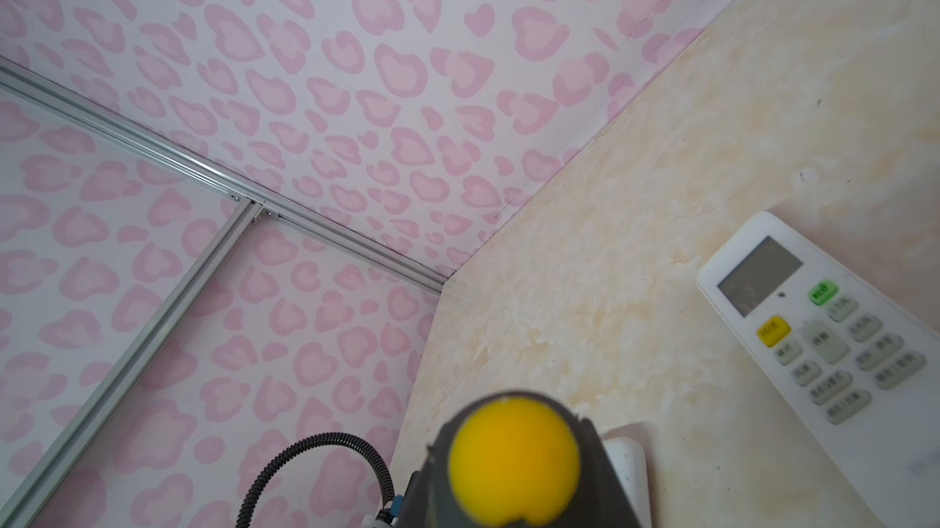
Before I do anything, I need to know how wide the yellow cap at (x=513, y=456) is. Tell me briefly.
roughly 2.3 centimetres
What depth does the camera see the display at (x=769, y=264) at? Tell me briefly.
Depth: 19.1 centimetres.
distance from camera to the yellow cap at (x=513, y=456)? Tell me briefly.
6.2 centimetres from the camera.
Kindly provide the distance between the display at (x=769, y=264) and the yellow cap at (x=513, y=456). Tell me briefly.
It's about 18.5 centimetres.
